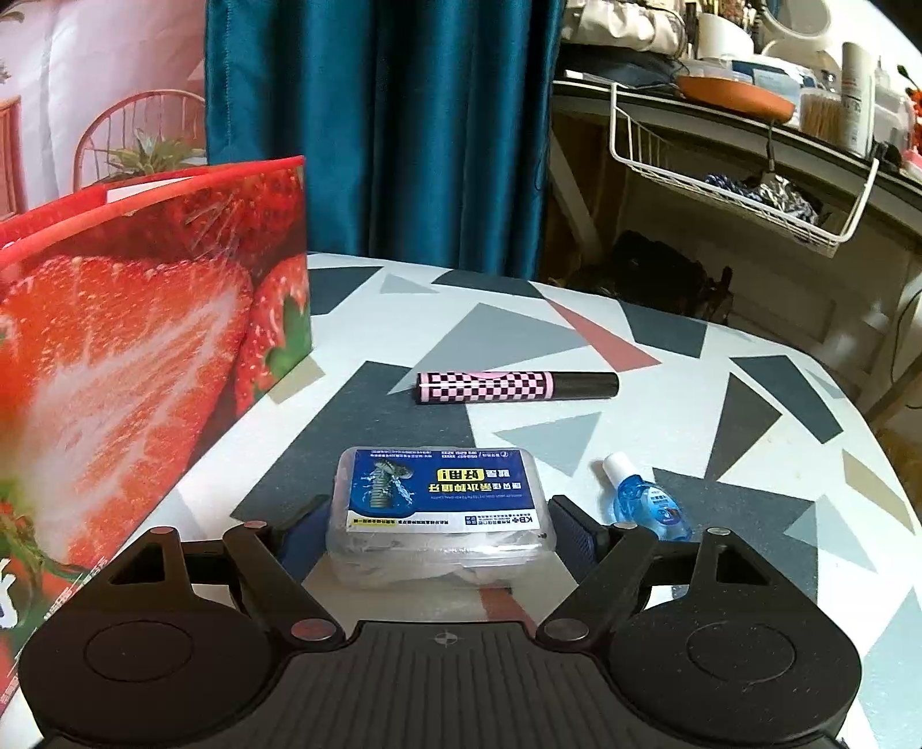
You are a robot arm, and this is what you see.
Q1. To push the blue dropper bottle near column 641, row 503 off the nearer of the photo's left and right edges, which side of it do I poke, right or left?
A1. left

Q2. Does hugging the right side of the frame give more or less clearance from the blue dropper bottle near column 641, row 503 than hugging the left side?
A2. less

